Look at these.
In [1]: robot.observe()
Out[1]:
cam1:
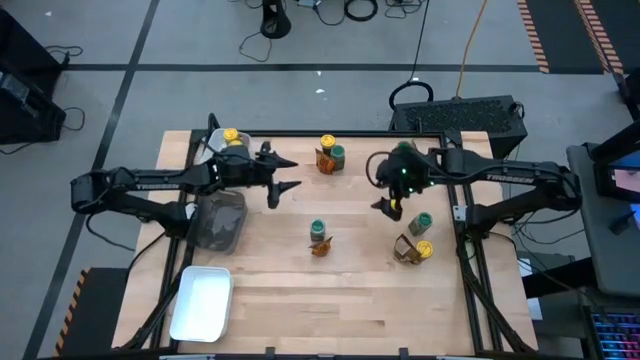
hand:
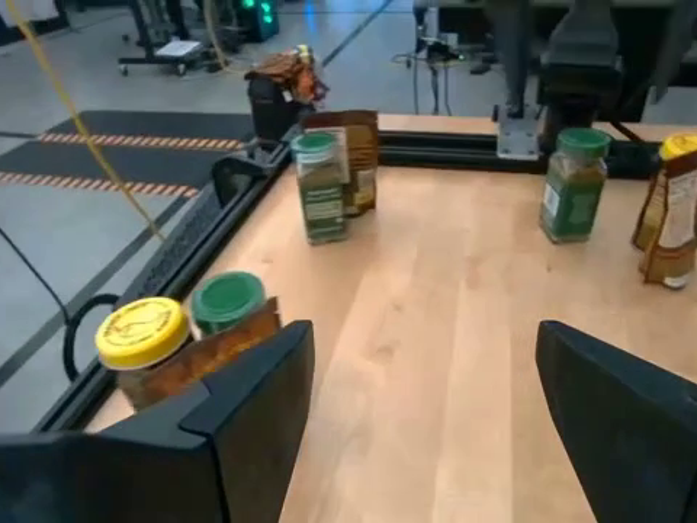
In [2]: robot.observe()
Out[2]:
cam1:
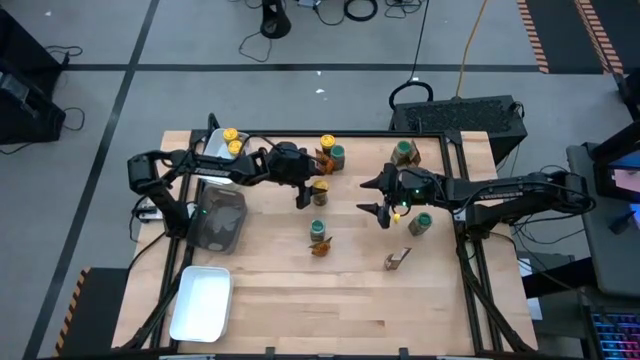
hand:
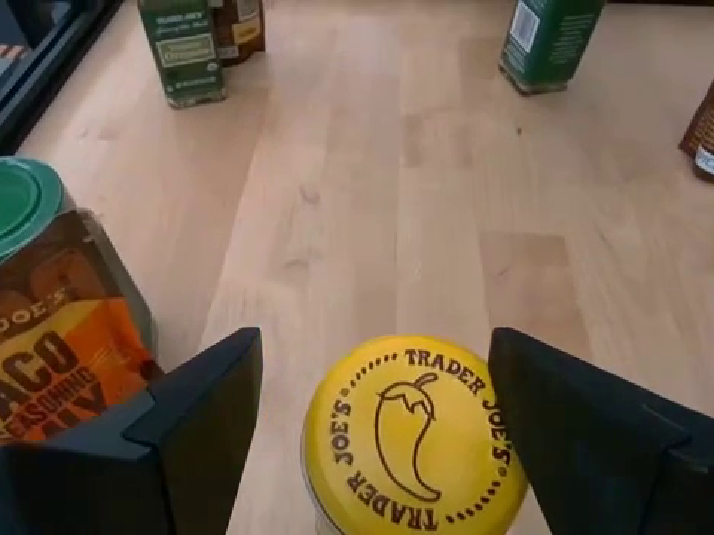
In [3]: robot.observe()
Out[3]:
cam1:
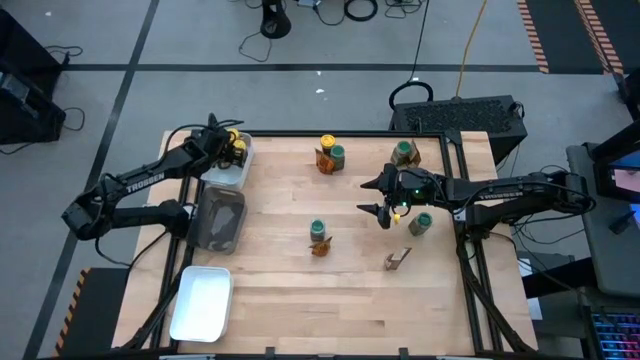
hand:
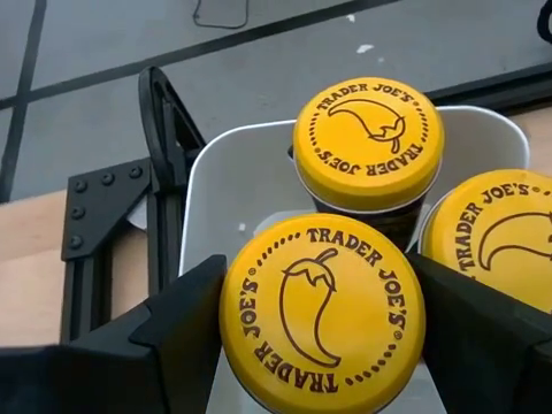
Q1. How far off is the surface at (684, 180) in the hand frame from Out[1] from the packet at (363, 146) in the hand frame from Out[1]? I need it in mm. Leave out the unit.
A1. 292

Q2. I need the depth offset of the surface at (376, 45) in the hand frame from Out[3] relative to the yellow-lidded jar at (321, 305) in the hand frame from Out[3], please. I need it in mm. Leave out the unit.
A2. 1249

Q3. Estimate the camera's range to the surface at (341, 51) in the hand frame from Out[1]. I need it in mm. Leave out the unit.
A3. 3981

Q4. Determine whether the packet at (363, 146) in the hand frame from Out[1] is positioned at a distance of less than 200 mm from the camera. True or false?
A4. false

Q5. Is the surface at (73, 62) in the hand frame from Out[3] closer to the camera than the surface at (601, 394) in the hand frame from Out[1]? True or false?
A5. false

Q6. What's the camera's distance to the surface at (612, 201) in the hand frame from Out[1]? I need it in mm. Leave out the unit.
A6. 517

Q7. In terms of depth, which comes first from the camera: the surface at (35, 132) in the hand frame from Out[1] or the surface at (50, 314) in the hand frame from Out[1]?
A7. surface at (50, 314) in the hand frame from Out[1]

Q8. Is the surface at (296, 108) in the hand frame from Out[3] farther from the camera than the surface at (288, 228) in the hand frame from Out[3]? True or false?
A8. true

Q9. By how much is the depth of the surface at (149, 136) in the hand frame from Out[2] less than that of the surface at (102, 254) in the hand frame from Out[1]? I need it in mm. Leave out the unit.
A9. 1669

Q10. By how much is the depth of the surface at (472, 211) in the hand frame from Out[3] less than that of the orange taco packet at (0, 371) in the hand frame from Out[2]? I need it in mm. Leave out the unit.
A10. 23

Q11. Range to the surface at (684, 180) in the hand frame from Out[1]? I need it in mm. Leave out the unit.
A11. 360

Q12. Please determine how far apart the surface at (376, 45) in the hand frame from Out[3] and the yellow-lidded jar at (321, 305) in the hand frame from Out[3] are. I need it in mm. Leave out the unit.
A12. 1430

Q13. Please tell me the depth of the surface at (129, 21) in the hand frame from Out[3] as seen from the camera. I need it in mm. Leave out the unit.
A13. 1719

